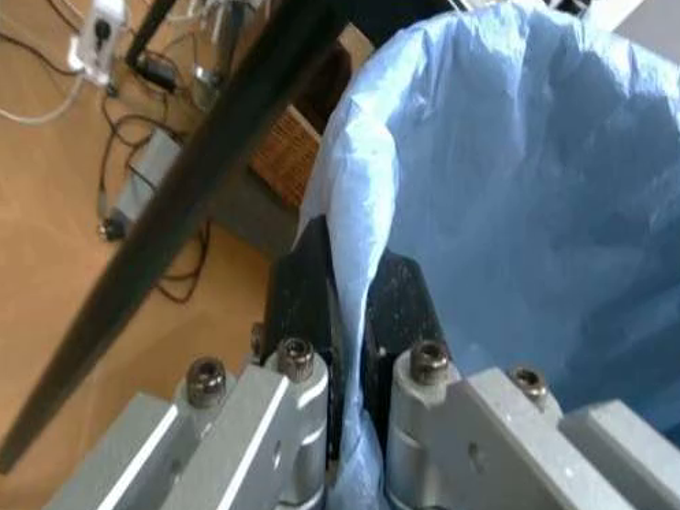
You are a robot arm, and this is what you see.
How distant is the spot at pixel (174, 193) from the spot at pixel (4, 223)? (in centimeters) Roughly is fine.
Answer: 64cm
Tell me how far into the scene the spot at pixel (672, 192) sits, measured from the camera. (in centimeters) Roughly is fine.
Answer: 20cm
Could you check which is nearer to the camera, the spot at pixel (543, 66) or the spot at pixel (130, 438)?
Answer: The spot at pixel (130, 438)
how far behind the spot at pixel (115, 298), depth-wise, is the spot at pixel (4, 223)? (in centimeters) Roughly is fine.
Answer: 36cm
